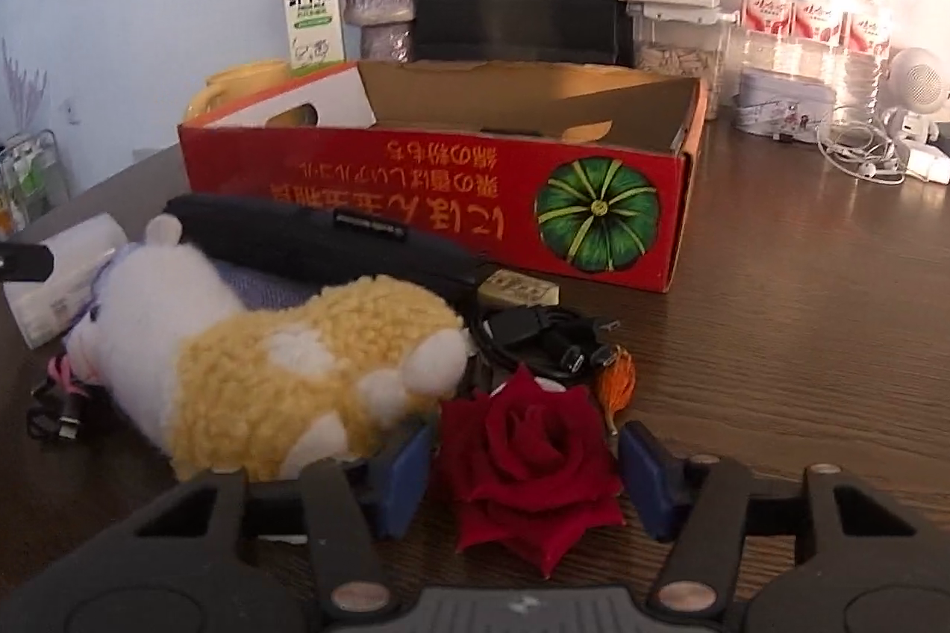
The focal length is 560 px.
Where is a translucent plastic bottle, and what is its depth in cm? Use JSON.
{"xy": [767, 11], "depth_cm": 53.2}
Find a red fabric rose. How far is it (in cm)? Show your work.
Position in the image: (526, 466)
Edge pixels: (450, 498), (609, 449)
Apparent size = √((609 - 450)² + (498 - 449)²) = 166 px
Physical size ≈ 4.2 cm
Distance from the camera = focal length × physical size / apparent size = 560 × 4.2 / 166 = 14.2 cm
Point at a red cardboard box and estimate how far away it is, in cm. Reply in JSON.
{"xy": [563, 169], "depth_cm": 24.6}
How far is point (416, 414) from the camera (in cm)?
15.5
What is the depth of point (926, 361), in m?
0.221
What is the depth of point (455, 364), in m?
0.165
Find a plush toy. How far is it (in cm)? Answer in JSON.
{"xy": [227, 385], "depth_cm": 12.4}
